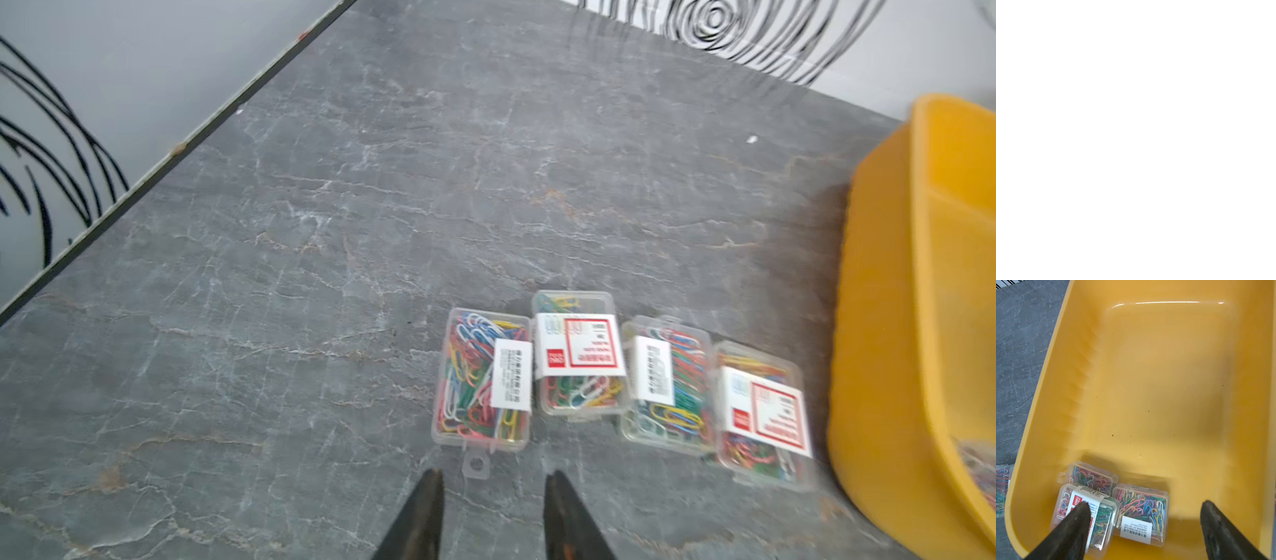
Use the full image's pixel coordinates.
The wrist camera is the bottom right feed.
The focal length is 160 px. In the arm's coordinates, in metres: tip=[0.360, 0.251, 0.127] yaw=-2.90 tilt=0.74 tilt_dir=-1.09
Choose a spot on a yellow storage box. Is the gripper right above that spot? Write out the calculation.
Yellow storage box: pixel (1168, 389)
Spot straight below the gripper: (1164, 484)
Gap right in the picture ≈ 0.009 m
Gap up in the picture ≈ 0.120 m
Picture right, in the arm's axes = (cos(yaw), sin(yaw)) = (cos(-2.90), sin(-2.90)) = (-0.971, -0.239)
Picture up, in the arm's axes = (-sin(yaw), cos(yaw)) = (0.239, -0.971)
Move = gap right * picture right + gap up * picture up = 0.009 * (-0.971, -0.239) + 0.120 * (0.239, -0.971) = (0.020, -0.119) m
Goal = tip + move = (0.360, 0.251) + (0.020, -0.119) = (0.380, 0.132) m
Distance to move = sqrt(0.020^2 + (-0.119)^2) = 0.121 m
Lined up (within 0.02 m)? 0.121 >= 0.02, so no
